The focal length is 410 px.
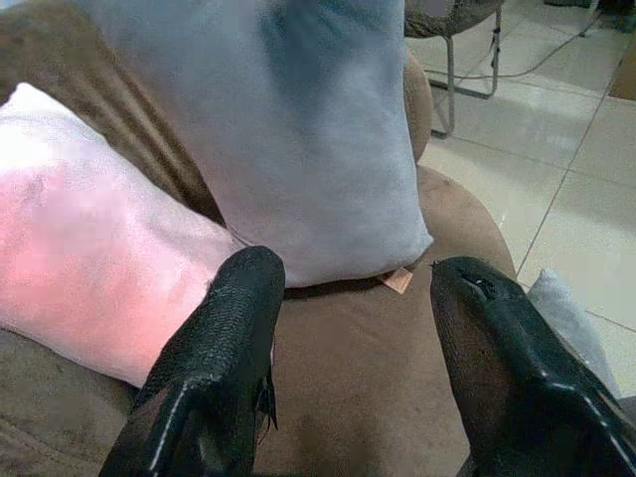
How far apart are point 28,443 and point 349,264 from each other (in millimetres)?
352

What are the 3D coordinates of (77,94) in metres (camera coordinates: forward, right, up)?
(0.533, -0.320, 0.190)

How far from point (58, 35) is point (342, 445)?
0.619 metres

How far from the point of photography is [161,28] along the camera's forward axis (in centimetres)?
30.5

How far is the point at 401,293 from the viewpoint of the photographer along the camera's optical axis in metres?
0.559

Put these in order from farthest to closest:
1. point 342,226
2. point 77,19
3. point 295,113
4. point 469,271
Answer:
point 77,19, point 342,226, point 295,113, point 469,271

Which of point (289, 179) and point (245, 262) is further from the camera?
point (289, 179)

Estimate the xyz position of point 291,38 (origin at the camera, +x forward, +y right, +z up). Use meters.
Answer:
(0.306, -0.022, 0.152)

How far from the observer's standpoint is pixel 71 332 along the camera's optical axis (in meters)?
0.358

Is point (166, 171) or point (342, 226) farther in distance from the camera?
point (166, 171)

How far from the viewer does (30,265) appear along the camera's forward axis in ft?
1.106

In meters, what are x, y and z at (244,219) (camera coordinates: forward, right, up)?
(0.451, -0.084, 0.023)

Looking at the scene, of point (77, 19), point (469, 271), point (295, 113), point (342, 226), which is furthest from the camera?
point (77, 19)

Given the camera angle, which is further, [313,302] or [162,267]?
[313,302]

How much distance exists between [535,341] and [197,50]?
32.2 cm

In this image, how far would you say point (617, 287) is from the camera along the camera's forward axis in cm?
97.5

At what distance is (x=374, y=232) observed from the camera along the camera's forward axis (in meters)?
0.463

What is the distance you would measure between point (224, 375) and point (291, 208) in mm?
367

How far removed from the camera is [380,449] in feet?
1.448

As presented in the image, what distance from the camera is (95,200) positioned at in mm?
397

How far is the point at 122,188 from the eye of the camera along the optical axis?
0.438 meters

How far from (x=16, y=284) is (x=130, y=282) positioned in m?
0.087

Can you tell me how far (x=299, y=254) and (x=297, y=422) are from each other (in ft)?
0.621
